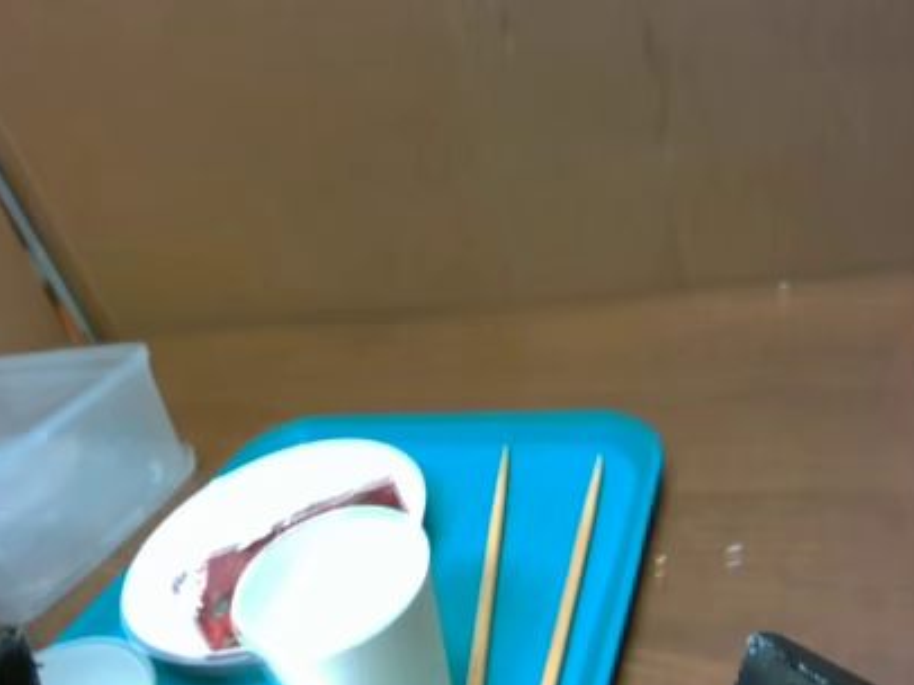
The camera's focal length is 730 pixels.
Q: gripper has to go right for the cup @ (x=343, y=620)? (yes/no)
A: No.
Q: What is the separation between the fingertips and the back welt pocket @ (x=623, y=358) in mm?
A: No back welt pocket in view.
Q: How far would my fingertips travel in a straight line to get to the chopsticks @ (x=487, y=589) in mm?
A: 272 mm.
